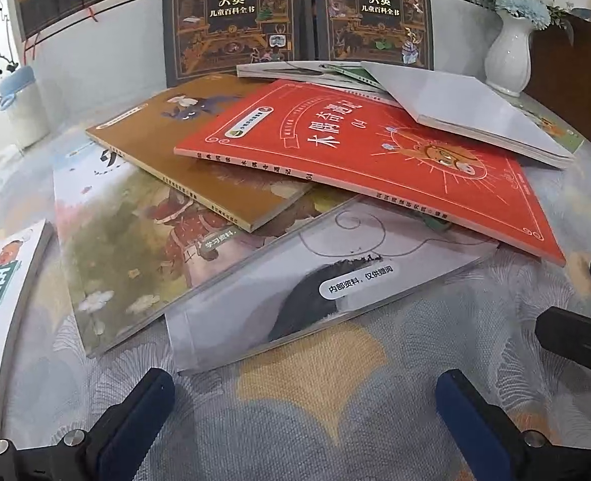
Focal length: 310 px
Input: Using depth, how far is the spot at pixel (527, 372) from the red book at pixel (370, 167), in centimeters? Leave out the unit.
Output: 12.6
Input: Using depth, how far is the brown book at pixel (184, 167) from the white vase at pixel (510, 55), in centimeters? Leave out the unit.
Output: 58.7
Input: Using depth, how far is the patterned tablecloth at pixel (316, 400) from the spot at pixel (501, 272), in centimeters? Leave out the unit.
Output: 11.5
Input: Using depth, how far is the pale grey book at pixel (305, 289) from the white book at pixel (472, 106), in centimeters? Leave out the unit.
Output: 24.1
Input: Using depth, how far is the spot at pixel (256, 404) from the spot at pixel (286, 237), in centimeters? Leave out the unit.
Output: 7.3
